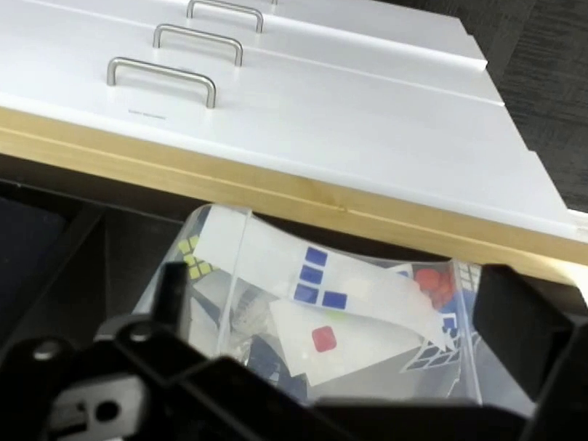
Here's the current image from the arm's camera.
Question: Which one is closer up, pixel (240, 282) or pixel (378, 227)? Tell me briefly.
Answer: Looks like pixel (240, 282).

Question: Ranking pixel (78, 277) and pixel (148, 110) by distance from the camera, which comes out farther? Tell me briefly.
Answer: I think pixel (148, 110).

Question: Estimate the camera's range to pixel (66, 316). Tell me briefly.
Answer: Roughly 14.4 inches.

Question: am i right that pixel (84, 197) is further from camera than pixel (378, 316)
Answer: yes

Question: Tell me the distance between pixel (148, 110) and pixel (78, 277). Tell me briefly.
Answer: It comes to 7.5 inches.

Question: In three-dimensional space, how far apart are pixel (84, 197) and pixel (240, 282)? Tell me briefly.
Answer: Best guess: 6.2 inches.

